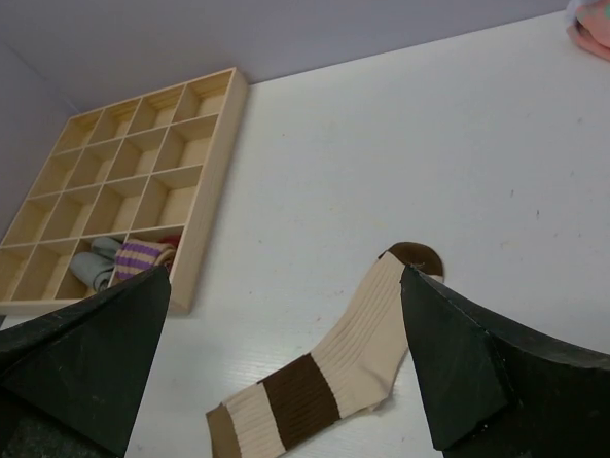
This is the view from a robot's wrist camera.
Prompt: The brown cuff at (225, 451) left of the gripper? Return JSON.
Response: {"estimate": true}

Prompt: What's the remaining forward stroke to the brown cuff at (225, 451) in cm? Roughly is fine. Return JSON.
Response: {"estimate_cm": 1}

